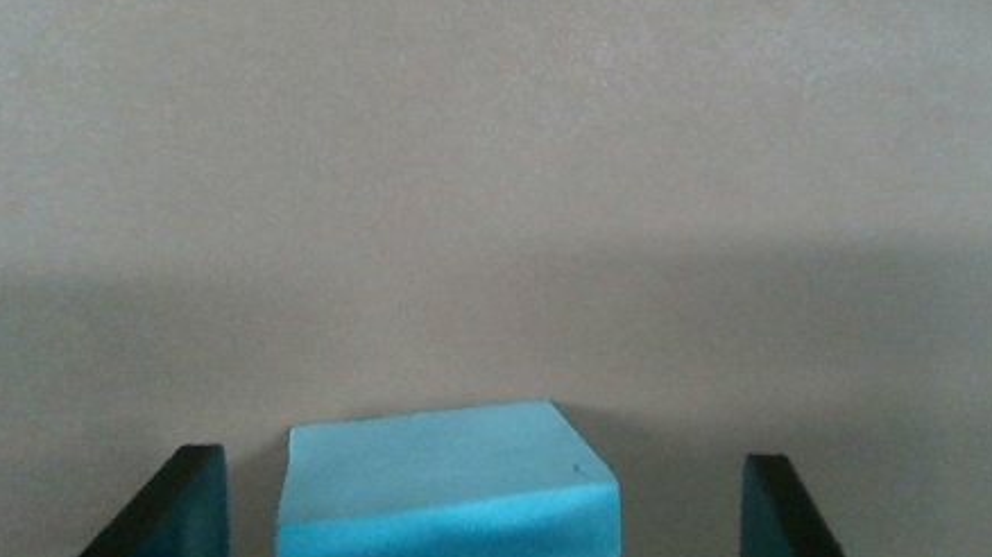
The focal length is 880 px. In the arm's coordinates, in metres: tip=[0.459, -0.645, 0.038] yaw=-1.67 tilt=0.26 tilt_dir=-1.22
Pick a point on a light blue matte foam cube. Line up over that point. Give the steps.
Light blue matte foam cube: pixel (447, 540)
Spot straight below the gripper: (486, 497)
Offset right in the image ≈ -0.009 m
Offset up in the image ≈ -0.003 m
Image right, in the arm's axes = (cos(yaw), sin(yaw)) = (cos(-1.67), sin(-1.67)) = (-0.099, -0.995)
Image up, in the arm's axes = (-sin(yaw), cos(yaw)) = (0.995, -0.099)
Move = offset right × image right + offset up × image up = -0.009 × (-0.099, -0.995) + (-0.003) × (0.995, -0.099) = (-0.002, 0.009) m
New position = tip + move = (0.459, -0.645) + (-0.002, 0.009) = (0.457, -0.636) m
Distance to move = √((-0.002)² + 0.009²) = 0.009 m
Already lined up (within 0.02 m)? 0.009 < 0.02, so yes
